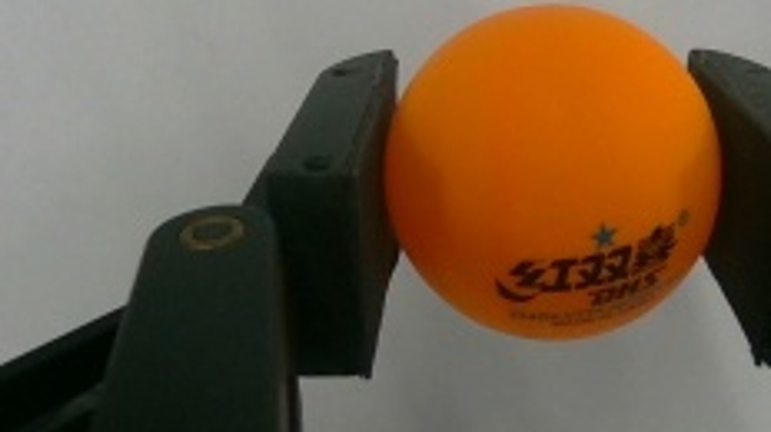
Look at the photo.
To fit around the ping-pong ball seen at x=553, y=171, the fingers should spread 4 centimeters.
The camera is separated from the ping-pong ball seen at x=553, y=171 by 8 centimeters.
